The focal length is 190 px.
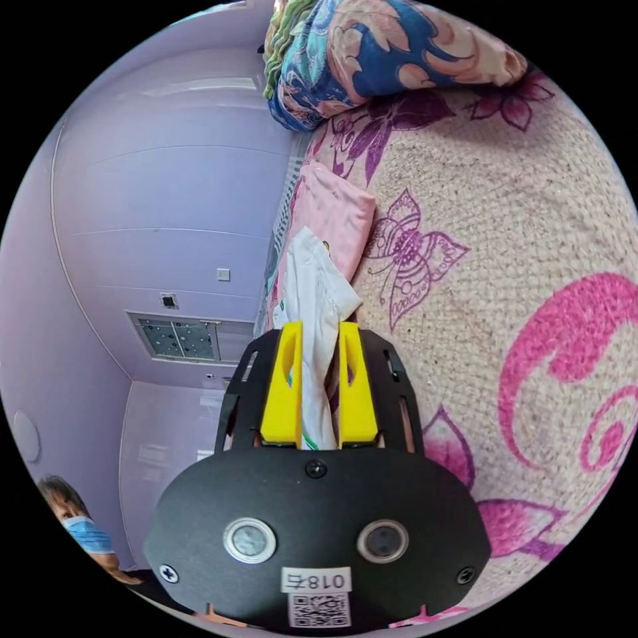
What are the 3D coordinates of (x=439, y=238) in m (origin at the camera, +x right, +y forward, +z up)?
(0.068, 0.088, 0.049)

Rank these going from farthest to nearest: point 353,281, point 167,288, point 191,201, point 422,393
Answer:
point 167,288 > point 191,201 > point 353,281 > point 422,393

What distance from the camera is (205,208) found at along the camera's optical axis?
91.2 cm

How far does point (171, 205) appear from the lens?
815mm

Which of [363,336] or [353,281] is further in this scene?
[353,281]

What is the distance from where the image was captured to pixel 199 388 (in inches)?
102.18

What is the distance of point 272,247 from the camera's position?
3.365 ft

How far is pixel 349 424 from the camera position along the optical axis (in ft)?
0.205

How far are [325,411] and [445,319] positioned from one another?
0.137 m

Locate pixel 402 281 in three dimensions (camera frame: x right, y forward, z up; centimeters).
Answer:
(5.5, 11.7, 2.9)

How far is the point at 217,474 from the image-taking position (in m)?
0.039

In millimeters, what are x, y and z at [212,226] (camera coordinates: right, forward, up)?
(-715, 1019, 646)

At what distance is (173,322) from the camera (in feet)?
5.085

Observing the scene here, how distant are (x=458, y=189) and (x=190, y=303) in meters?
1.843

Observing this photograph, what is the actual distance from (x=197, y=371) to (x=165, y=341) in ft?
2.227

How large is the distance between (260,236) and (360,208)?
3.997 feet

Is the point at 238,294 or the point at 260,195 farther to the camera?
the point at 238,294

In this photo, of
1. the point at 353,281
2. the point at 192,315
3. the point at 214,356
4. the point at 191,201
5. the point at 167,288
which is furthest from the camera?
the point at 214,356

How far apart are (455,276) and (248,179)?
123.3cm

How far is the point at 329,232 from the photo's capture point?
0.203 meters

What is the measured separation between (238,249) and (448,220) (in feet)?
4.483

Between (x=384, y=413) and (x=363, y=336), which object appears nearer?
(x=384, y=413)

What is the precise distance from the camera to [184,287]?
4.252ft
